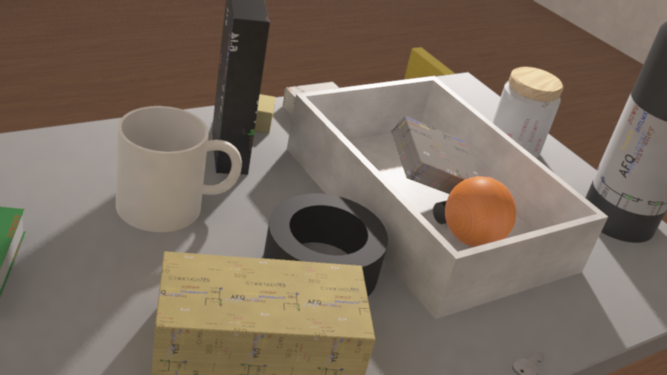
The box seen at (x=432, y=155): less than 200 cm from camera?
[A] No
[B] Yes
B
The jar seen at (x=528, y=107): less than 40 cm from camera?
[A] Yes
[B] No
B
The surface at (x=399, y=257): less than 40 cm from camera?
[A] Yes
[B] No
B
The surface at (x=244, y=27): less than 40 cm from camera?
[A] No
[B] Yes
A
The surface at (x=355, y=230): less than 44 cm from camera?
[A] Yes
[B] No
B
